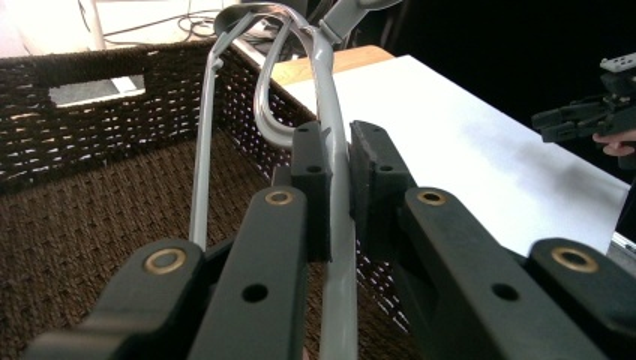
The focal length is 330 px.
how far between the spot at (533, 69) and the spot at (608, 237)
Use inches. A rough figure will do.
24

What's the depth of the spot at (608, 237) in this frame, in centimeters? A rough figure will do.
46

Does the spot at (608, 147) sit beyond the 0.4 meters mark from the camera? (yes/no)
Yes

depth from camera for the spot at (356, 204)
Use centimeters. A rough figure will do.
10

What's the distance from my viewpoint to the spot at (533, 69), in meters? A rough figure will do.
0.88

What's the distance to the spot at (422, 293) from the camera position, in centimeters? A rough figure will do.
8

